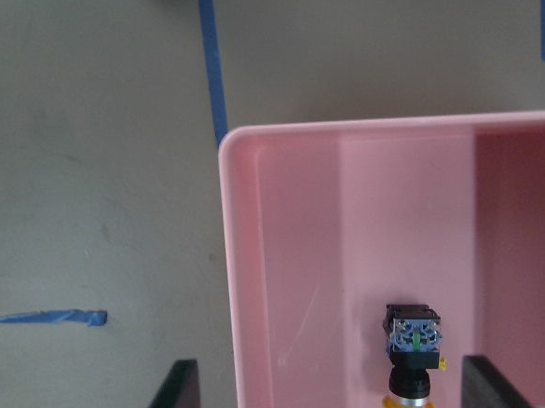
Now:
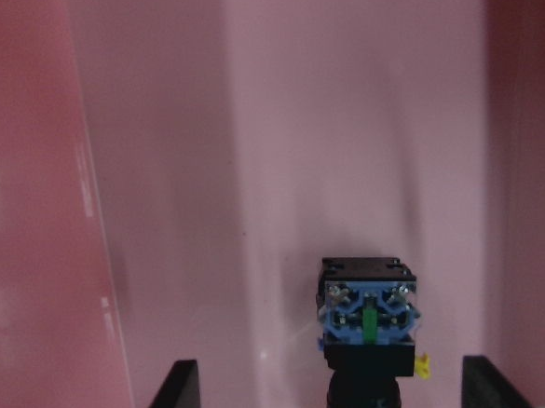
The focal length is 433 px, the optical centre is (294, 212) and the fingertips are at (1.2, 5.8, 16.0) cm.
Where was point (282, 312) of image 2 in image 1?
[362, 334]
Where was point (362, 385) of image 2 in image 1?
[411, 373]
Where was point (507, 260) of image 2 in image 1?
[487, 304]
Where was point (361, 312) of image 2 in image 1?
[412, 335]
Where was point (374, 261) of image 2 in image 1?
[415, 307]
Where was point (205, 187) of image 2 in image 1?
[323, 265]
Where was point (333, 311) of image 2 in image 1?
[397, 334]
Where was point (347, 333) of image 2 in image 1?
[404, 346]
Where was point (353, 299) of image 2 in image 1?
[407, 328]
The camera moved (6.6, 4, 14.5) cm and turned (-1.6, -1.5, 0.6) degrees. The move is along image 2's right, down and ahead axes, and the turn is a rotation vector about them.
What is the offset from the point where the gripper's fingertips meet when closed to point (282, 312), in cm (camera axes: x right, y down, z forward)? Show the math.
In image 1: (362, 334)
Lens distortion: small
Corrected for the turn = (362, 334) rotated by (1.6, 1.5, -0.6) degrees = (374, 321)
Disparity in x = 374 − 282 = 92 px
Pixels from centre = 374 − 294 = 80 px
Depth = (focal length × move right − pixels from centre × move ahead) ÷ disparity = (433 × 6.6 − 80 × 14.5) ÷ 92 = (2857.8 − 1160) ÷ 92 = 1697.8 ÷ 92 = 18.5 cm
Right of the camera = (x − centre x) × depth ÷ focal length = (282 − 294) × 18.5 ÷ 433 = -0.5 cm
Down from the camera = (y − centre y) × depth ÷ focal length = (312 − 212) × 18.5 ÷ 433 = 4.3 cm
From the fingertips = (right, down, depth) − fingertips = (-0.5, 4.3, 18.5) − (1.2, 5.8, 16.0) = (-1.7, -1.5, 2.5) cm
Between the fingers? no
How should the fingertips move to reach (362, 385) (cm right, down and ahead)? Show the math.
In image 1: (411, 373)
Lens distortion: small
Corrected for the turn = (411, 373) rotated by (1.6, 1.5, -0.6) degrees = (424, 359)
Disparity in x = 424 − 362 = 62 px
Pixels from centre = 424 − 294 = 130 px
Depth = (focal length × move right − pixels from centre × move ahead) ÷ disparity = (433 × 6.6 − 130 × 14.5) ÷ 62 = (2857.8 − 1885) ÷ 62 = 972.8 ÷ 62 = 15.7 cm
Right of the camera = (x − centre x) × depth ÷ focal length = (362 − 294) × 15.7 ÷ 433 = 2.5 cm
Down from the camera = (y − centre y) × depth ÷ focal length = (385 − 212) × 15.7 ÷ 433 = 6.3 cm
From the fingertips = (right, down, depth) − fingertips = (2.5, 6.3, 15.7) − (1.2, 5.8, 16.0) = (1.3, 0.5, -0.3) cm
Between the fingers? yes
